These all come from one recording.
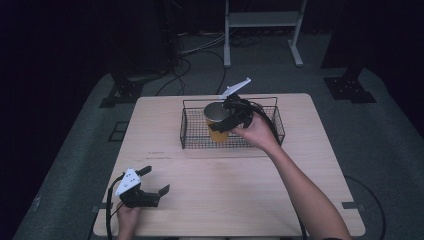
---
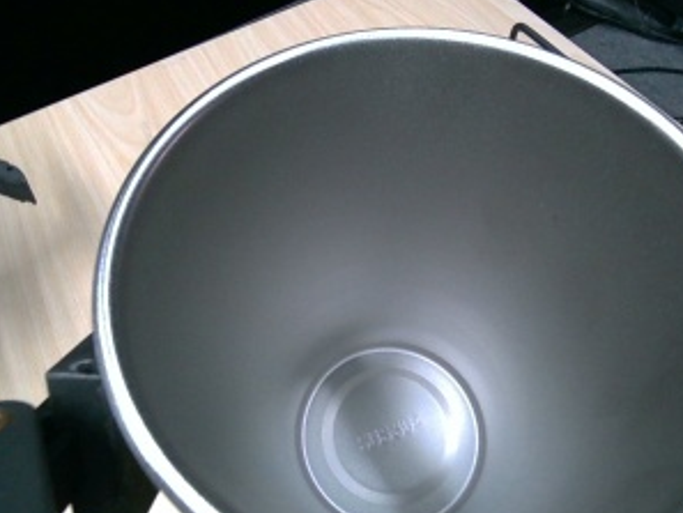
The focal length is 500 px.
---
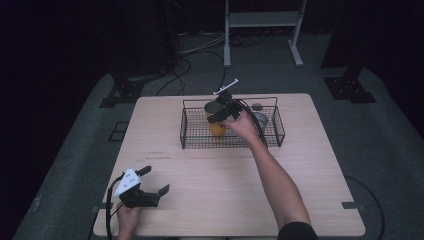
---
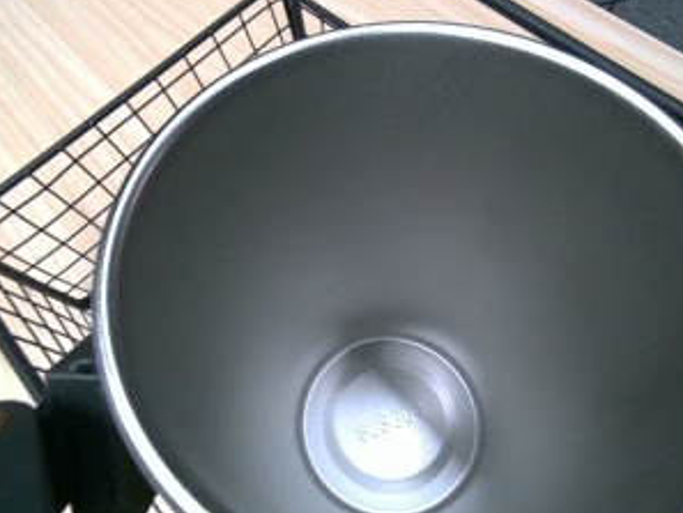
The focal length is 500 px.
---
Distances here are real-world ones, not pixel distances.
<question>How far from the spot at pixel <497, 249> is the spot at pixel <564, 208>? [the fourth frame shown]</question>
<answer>approx 0.016 metres</answer>
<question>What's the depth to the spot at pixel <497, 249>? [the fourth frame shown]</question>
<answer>0.100 metres or so.</answer>
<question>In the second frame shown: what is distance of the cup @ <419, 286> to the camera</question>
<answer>Maybe 0.119 metres.</answer>
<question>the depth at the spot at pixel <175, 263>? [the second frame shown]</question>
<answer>That's 0.081 metres.</answer>
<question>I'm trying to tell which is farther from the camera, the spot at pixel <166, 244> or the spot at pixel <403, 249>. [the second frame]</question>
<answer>The spot at pixel <403, 249>, by depth.</answer>
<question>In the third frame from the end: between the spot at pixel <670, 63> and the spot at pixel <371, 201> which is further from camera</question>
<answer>The spot at pixel <670, 63> is the farther one.</answer>
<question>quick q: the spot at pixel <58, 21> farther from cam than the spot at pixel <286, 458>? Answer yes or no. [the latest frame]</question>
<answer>Yes</answer>
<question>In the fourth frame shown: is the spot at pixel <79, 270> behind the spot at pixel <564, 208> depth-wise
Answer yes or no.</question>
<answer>Yes</answer>
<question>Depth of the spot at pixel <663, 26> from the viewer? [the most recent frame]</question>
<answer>Its depth is about 1.080 metres.</answer>
